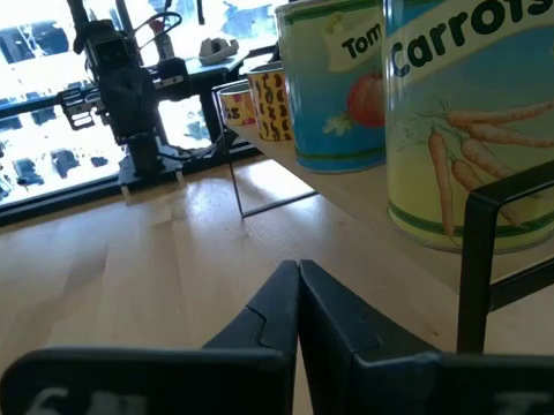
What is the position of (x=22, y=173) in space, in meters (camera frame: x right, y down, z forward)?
(-1.965, -0.262, 2.773)

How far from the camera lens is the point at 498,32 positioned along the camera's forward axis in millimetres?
112

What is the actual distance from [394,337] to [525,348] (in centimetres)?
27.8

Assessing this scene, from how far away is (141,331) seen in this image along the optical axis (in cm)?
35.4

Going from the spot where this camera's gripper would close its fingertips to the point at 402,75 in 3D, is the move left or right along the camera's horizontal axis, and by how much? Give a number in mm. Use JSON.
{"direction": "right", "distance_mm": 39}

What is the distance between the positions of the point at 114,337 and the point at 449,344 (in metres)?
0.298

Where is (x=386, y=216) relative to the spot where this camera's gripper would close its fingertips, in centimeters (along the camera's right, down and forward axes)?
(4.6, -1.6, 6.8)

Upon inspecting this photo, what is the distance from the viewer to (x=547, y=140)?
0.127 meters

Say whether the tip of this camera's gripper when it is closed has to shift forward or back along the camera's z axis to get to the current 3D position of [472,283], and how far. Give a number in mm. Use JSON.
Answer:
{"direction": "forward", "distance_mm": 19}

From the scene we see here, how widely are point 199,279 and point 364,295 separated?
0.180 m

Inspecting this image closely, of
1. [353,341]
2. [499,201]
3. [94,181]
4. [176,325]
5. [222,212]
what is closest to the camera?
[353,341]

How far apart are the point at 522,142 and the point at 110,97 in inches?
21.25

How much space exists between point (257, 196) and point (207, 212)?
84 millimetres

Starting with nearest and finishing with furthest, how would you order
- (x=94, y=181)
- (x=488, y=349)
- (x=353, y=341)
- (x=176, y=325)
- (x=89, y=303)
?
(x=353, y=341) → (x=488, y=349) → (x=176, y=325) → (x=89, y=303) → (x=94, y=181)

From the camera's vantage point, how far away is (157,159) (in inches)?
28.84

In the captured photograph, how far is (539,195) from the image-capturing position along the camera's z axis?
136 millimetres

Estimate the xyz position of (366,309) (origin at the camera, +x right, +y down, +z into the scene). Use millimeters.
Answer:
(17, 20, 74)

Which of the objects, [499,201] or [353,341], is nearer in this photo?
[353,341]

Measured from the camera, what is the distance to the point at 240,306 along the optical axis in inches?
14.40

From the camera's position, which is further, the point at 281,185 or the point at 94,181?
the point at 94,181

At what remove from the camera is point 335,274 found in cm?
38.7

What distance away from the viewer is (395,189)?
6.40 inches

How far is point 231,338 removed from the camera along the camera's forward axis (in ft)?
0.199

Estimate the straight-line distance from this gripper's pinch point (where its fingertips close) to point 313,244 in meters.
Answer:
0.335

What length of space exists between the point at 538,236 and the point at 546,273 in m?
0.014

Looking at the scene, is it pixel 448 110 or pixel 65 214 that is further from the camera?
pixel 65 214

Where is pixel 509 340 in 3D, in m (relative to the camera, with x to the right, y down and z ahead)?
(0.174, 0.100, 0.284)
